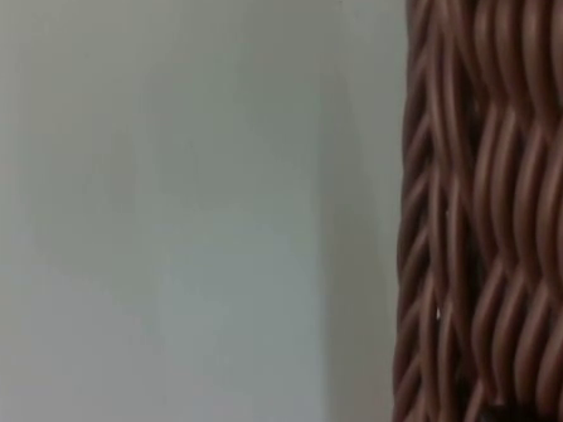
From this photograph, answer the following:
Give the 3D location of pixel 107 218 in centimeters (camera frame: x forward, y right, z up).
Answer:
(19.8, -4.5, -0.2)

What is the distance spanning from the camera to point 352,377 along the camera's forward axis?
246 mm

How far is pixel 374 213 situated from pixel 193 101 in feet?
0.231

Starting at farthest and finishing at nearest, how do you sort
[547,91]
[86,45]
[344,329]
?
[344,329], [86,45], [547,91]

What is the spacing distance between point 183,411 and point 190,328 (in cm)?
2.4

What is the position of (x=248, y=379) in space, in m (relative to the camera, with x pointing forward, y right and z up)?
(0.226, -0.010, -0.050)

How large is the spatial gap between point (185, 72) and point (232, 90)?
0.048 ft

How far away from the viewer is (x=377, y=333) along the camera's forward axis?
249 millimetres

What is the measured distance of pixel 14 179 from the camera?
0.186m

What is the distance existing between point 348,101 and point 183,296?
0.076m

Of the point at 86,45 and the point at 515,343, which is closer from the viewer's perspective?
the point at 515,343

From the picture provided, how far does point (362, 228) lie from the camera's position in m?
0.241

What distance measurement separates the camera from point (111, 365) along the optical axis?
20.3 cm

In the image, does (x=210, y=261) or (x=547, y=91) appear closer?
(x=547, y=91)

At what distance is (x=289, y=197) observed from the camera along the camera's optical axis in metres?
0.226

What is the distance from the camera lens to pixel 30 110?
186mm

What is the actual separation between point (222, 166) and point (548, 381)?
0.125 m

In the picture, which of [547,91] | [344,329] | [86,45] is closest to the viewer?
[547,91]

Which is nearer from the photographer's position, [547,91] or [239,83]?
[547,91]

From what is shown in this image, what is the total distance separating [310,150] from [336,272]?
39mm

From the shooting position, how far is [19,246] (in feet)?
0.616

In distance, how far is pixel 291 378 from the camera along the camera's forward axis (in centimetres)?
23.4

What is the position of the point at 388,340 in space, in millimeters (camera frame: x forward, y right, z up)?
(252, 35, -42)
